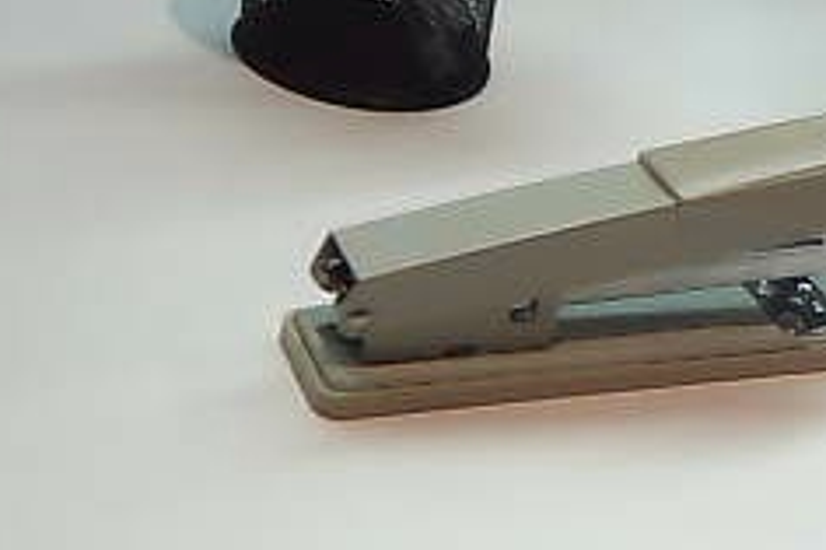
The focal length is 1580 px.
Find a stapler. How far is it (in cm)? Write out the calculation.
Position in the image: (684, 264)
Edge pixels: (584, 173), (605, 389)
Size in pixels = √((605 - 584)² + (389 - 173)²) = 217 px
Real size ≈ 5.2 cm
Depth = focal length × real size / size in pixels = 1580 × 5.2 / 217 = 37.9 cm
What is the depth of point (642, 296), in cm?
40.4
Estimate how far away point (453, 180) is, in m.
0.463
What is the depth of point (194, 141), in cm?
45.2
